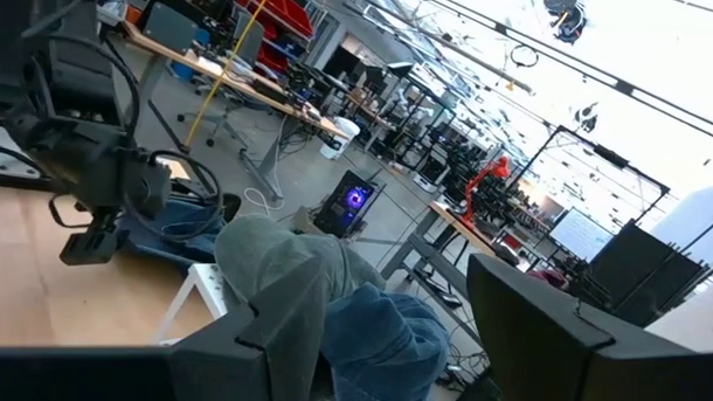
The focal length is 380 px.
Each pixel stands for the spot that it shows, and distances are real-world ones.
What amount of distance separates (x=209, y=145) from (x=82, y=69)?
3.119 metres

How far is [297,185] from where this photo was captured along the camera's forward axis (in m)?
3.826

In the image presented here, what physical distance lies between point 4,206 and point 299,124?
9.051 feet

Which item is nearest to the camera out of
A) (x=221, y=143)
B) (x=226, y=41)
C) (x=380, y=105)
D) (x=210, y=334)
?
(x=210, y=334)

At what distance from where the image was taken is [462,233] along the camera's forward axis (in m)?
2.696

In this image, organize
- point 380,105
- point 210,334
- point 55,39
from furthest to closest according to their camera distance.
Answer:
point 380,105 → point 55,39 → point 210,334

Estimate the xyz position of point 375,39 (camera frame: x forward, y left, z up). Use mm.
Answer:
(5379, -279, 2311)

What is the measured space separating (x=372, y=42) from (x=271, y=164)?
3.035 meters

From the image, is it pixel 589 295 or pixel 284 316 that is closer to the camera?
pixel 284 316

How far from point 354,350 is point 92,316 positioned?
34.1 centimetres

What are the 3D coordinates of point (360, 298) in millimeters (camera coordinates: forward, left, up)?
(340, -4, -89)

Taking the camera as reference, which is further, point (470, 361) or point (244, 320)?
point (470, 361)

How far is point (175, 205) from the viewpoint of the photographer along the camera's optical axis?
667 mm

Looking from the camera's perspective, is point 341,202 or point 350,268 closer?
point 350,268

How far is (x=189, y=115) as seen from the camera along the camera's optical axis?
3643 millimetres

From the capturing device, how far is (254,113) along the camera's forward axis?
4150 mm

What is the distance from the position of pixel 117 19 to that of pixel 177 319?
197.0 cm

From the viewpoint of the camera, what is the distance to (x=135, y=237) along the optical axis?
57.5 cm

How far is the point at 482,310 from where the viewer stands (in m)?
0.093

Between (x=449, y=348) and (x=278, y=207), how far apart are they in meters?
2.829

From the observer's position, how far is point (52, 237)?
509 millimetres

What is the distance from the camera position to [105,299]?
480 mm

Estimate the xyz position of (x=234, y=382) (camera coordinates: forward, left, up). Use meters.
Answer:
(0.047, 0.015, -0.023)
